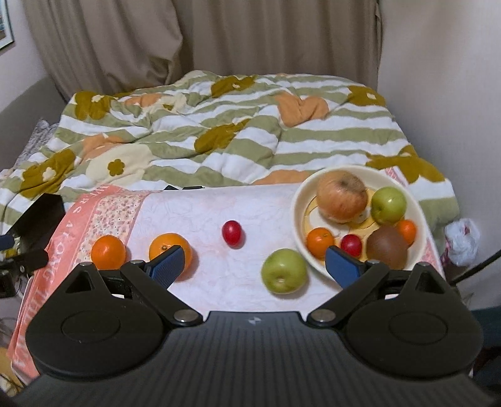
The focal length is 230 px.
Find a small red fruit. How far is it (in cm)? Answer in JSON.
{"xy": [232, 232], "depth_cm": 30.7}
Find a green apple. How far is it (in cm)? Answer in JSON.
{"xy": [284, 271], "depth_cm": 24.2}
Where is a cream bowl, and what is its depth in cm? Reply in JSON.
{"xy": [301, 200], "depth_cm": 32.7}
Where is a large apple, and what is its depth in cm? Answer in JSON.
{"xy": [342, 196], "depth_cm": 27.6}
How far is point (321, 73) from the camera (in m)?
1.28
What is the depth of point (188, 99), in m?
1.02
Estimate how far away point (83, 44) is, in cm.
95.1
